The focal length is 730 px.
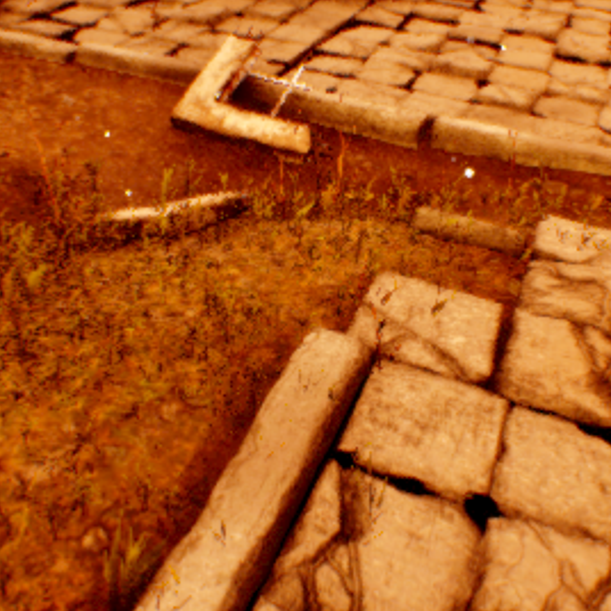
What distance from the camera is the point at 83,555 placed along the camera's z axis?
3.38m

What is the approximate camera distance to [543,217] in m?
5.91

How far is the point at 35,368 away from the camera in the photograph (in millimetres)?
4208

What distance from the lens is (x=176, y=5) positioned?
12.1 m

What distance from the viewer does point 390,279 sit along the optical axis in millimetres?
4862

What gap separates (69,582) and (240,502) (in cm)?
81

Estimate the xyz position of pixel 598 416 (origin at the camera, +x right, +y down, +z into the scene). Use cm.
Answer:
(161, 60, 395)

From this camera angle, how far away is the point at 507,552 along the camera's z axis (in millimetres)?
3190

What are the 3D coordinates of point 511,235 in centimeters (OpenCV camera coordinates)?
(156, -53, 542)

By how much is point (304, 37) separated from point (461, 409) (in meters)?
8.57

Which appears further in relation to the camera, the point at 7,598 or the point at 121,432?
the point at 121,432

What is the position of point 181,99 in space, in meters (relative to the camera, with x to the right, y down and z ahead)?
(-1.56, -2.63, 9.26)

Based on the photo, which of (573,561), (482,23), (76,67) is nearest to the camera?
(573,561)

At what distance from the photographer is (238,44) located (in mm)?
9252

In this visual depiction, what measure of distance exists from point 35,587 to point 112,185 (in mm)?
5147

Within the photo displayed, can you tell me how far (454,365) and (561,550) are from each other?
1.31 metres

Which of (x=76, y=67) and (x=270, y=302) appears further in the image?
(x=76, y=67)

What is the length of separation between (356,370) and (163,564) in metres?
1.52

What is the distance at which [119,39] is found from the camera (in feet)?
35.1

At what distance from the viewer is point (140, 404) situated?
12.9ft

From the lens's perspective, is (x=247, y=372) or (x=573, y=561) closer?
(x=573, y=561)

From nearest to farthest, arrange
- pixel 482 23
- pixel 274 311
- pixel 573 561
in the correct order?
pixel 573 561 → pixel 274 311 → pixel 482 23

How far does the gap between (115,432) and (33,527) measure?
2.10ft
